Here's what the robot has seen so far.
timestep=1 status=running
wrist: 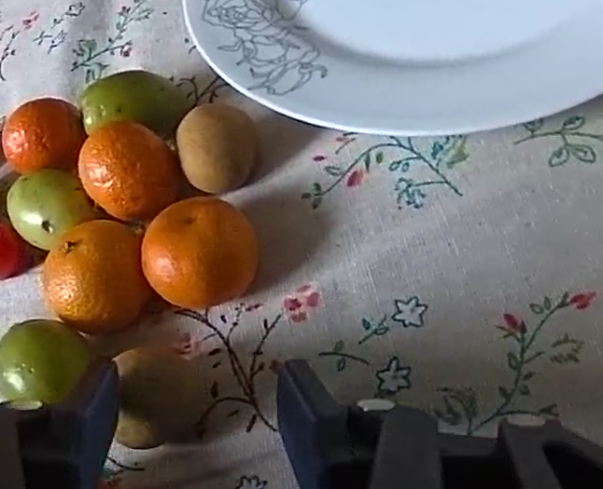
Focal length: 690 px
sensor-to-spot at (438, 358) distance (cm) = 17.1
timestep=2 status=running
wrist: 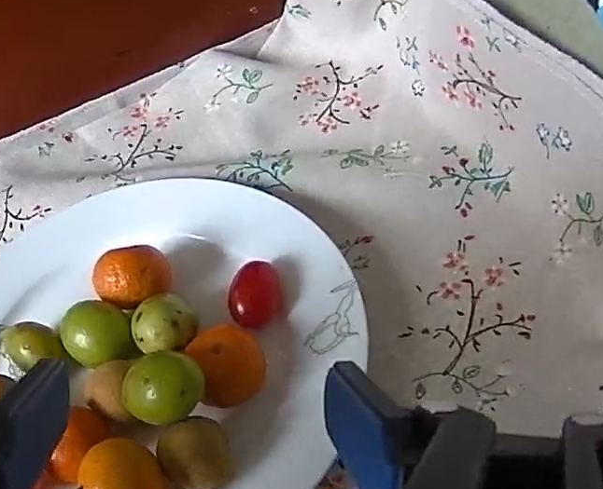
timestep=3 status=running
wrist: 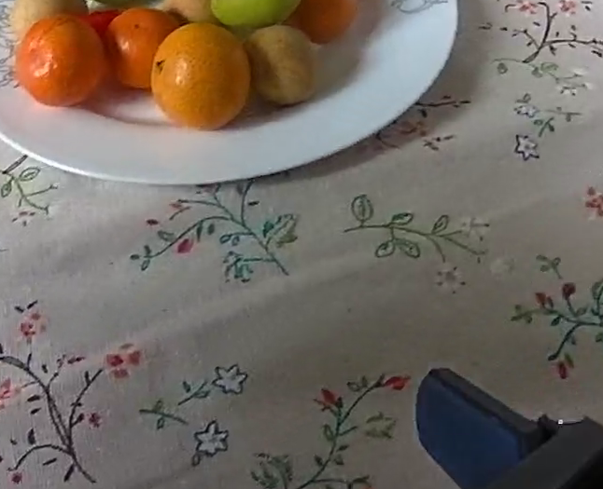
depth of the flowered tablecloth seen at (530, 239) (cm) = 21.3
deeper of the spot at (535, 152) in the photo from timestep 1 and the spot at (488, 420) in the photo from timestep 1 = spot at (535, 152) in the photo from timestep 1
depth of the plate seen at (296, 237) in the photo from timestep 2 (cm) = 31.0
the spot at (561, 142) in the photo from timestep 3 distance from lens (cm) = 23.3
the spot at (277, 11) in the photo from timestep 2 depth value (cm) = 40.9
